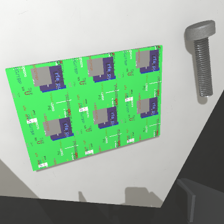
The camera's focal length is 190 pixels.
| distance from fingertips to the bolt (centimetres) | 29.0 |
